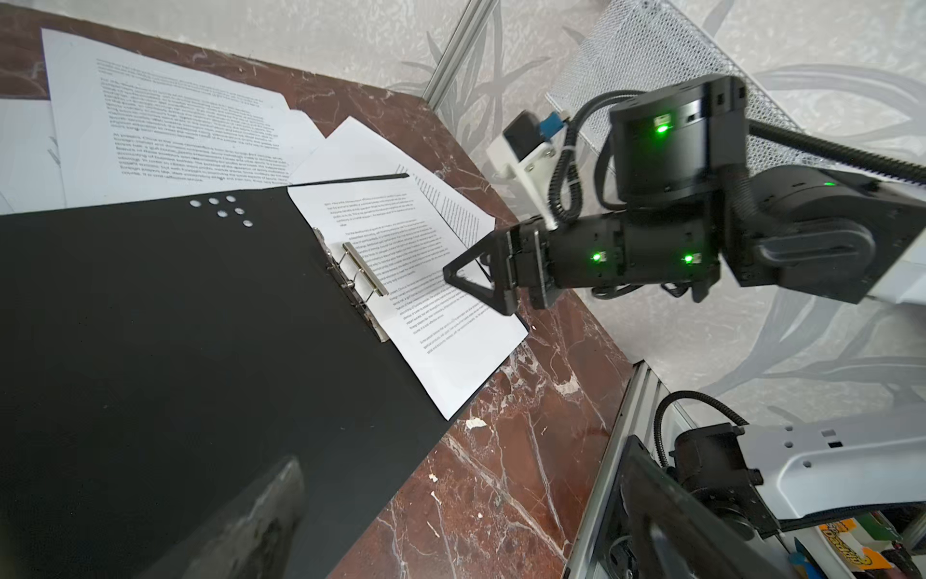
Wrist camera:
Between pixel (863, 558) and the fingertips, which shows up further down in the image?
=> pixel (863, 558)
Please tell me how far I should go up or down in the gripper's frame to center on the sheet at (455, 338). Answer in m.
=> 0.14 m down
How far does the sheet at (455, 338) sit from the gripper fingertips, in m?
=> 0.30 m
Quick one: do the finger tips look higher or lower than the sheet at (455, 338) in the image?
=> lower
